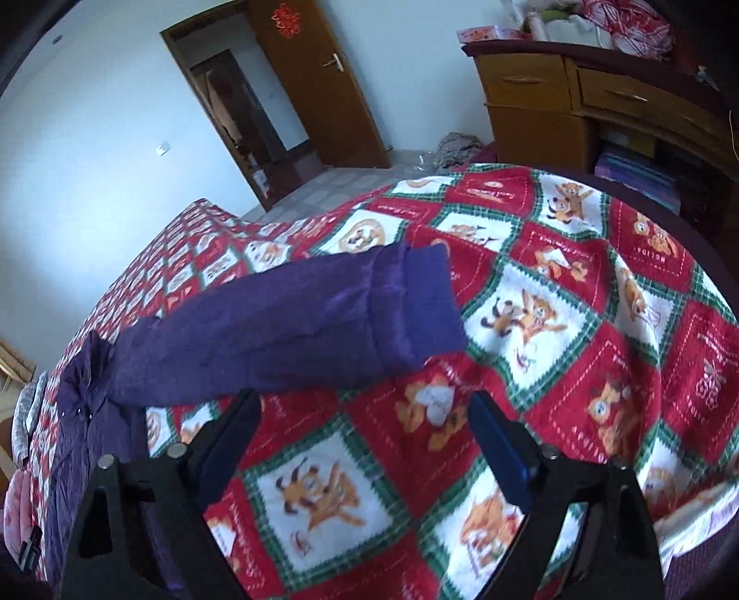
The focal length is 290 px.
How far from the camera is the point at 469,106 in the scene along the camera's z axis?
1.12m

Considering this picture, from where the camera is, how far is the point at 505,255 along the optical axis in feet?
0.79

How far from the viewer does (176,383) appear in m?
0.31

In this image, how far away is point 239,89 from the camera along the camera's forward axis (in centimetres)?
243.8

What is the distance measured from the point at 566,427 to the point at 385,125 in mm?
2121

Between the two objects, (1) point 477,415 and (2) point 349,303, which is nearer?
(1) point 477,415

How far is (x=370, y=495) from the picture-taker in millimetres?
165

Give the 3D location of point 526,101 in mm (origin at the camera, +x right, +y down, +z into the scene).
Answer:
(449, -591, 503)

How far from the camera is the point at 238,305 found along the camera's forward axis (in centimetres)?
31.9

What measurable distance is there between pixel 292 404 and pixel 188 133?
2355 millimetres

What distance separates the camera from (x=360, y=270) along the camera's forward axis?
27.2 cm

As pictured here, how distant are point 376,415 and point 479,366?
0.279 ft

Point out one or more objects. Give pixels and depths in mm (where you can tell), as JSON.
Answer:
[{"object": "wooden desk", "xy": [600, 105]}, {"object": "bedspread", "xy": [554, 323], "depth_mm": 186}]

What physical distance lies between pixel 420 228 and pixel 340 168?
2.49m

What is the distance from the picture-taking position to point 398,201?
0.37 m

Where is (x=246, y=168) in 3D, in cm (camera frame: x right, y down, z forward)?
(-96.0, -124.3, 197.1)

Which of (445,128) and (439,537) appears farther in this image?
(445,128)
